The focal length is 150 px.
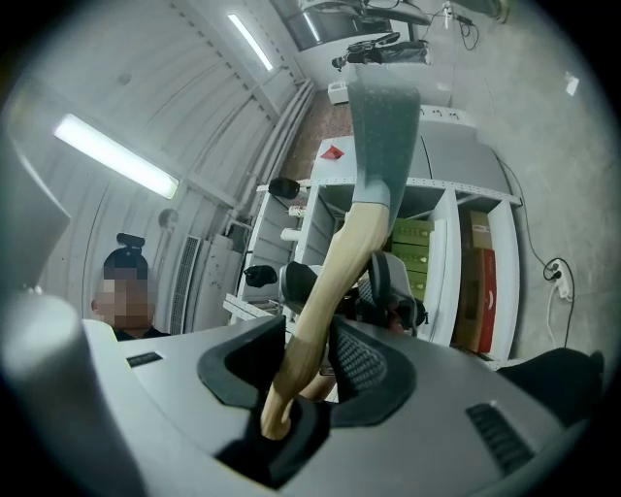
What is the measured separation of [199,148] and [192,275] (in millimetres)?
1559

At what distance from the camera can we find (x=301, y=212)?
1.063 metres

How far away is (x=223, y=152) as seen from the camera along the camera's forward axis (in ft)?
5.521

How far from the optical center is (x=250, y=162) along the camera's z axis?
84.50 inches

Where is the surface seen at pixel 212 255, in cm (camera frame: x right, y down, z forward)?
(-109.9, 10.2, 146.4)

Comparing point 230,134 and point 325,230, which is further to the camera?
point 230,134

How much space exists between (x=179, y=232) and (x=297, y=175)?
1.753 m

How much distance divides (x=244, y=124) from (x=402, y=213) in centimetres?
261.6

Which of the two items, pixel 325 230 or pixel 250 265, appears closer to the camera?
pixel 250 265

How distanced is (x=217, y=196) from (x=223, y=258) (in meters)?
0.757

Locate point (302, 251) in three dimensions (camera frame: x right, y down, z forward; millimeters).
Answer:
(-49, 34, 949)

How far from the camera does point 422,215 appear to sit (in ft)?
3.335

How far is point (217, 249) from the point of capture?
1.522 m

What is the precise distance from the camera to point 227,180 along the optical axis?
1837mm

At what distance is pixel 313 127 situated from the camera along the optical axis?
2303 millimetres

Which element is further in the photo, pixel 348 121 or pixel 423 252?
pixel 348 121

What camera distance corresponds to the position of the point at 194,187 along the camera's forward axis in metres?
1.367
